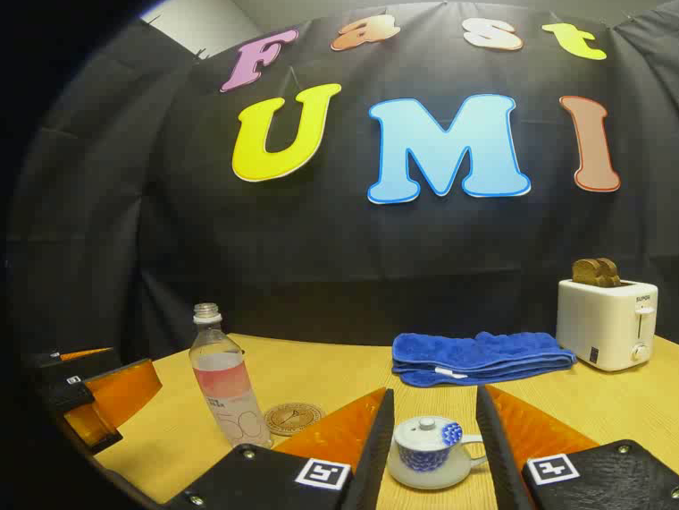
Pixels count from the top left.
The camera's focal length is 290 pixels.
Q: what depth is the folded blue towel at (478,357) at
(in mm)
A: 433
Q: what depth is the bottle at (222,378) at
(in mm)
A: 244
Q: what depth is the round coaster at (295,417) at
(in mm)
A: 329
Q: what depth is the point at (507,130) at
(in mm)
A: 551
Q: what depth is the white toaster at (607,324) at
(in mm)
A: 282
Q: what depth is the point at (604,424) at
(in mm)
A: 162
